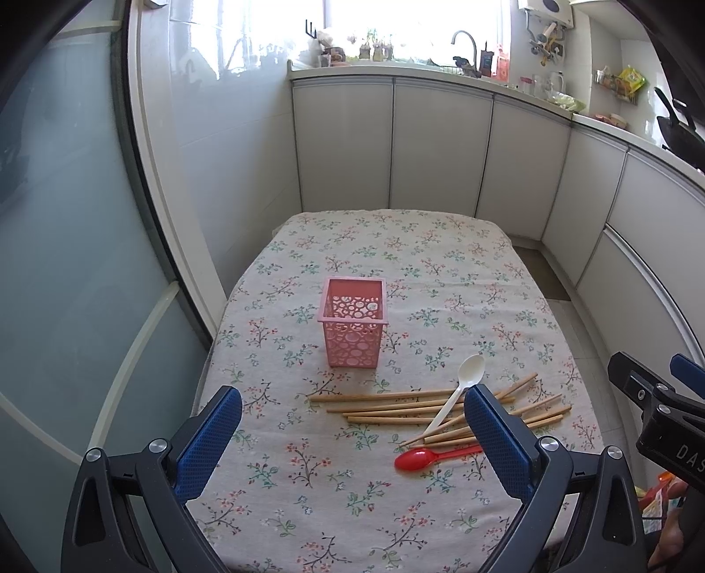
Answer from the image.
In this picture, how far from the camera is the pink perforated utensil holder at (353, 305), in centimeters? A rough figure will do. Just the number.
37
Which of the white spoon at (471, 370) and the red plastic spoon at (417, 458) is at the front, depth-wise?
red plastic spoon
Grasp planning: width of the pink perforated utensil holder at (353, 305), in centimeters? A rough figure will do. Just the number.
8
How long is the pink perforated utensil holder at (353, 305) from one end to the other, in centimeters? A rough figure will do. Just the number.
12
